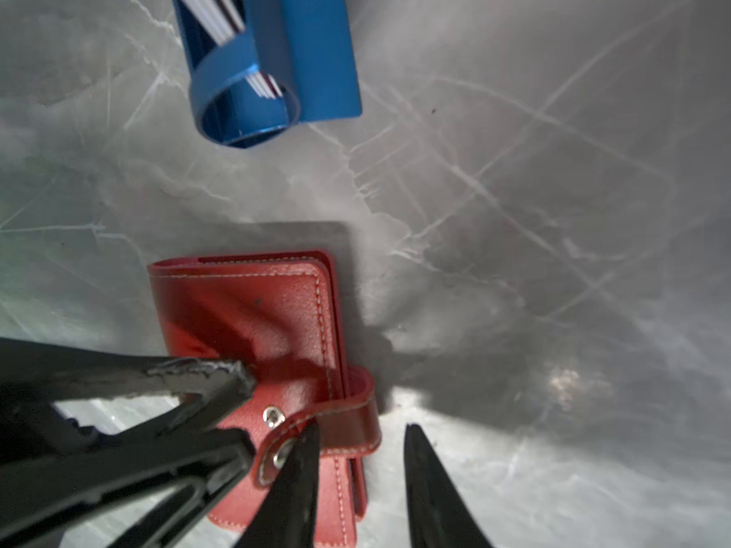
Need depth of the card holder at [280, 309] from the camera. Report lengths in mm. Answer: 101 mm
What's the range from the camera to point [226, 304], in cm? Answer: 11 cm
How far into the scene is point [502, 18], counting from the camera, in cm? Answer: 8 cm
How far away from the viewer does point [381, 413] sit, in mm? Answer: 115 mm
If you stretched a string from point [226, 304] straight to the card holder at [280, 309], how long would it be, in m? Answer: 0.02 m
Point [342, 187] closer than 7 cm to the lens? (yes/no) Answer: no
